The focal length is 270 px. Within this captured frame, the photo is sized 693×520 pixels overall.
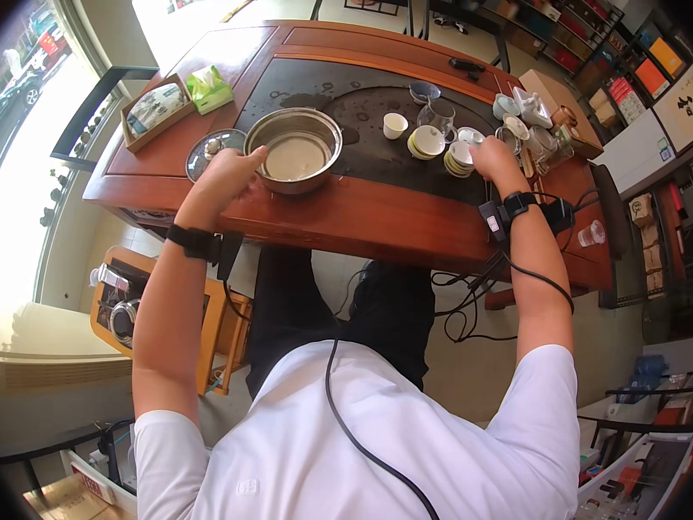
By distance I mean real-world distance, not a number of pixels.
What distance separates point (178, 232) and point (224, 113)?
422mm

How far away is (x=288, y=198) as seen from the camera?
1.652 ft

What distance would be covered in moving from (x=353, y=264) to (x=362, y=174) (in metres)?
0.775

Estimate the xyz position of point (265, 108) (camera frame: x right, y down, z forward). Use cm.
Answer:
(-19.3, -36.2, 54.4)

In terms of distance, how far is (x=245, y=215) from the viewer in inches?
20.63

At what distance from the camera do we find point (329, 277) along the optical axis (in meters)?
1.191

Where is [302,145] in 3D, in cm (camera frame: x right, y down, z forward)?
(-8.3, -21.5, 46.3)

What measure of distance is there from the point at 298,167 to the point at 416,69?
0.546 m

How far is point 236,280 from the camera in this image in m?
1.036

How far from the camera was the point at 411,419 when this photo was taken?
25.2 centimetres

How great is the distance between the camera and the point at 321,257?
1202 millimetres

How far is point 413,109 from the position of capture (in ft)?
1.991

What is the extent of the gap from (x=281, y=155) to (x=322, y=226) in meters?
0.163

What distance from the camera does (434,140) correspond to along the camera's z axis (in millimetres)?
502

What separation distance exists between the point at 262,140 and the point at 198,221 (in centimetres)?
22.6

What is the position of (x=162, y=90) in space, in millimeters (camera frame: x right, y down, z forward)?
(-510, -471, 490)

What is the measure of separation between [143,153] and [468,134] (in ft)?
2.660

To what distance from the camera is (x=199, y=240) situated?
0.298m
